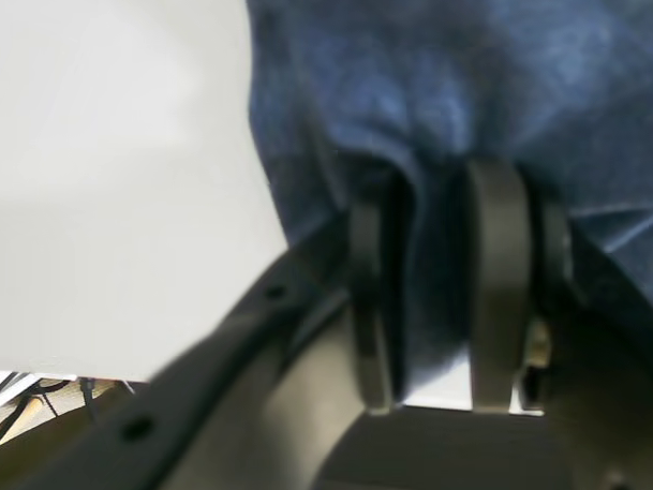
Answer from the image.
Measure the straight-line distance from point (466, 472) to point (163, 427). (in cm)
45.5
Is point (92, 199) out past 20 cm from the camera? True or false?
False
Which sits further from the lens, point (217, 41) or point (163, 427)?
point (217, 41)
